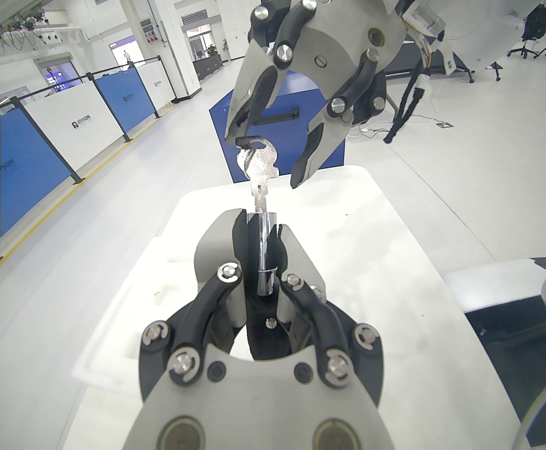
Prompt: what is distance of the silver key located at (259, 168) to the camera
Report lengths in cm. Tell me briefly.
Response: About 11.8 centimetres.

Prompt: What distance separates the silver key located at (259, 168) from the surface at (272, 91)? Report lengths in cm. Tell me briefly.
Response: Looks like 4.2 centimetres.

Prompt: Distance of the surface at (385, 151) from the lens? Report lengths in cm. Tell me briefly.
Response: That's 176.3 centimetres.

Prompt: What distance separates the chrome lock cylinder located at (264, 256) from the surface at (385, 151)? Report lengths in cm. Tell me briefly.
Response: Around 210.2 centimetres.

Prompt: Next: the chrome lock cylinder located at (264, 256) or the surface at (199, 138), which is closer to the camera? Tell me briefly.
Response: Should be the chrome lock cylinder located at (264, 256).

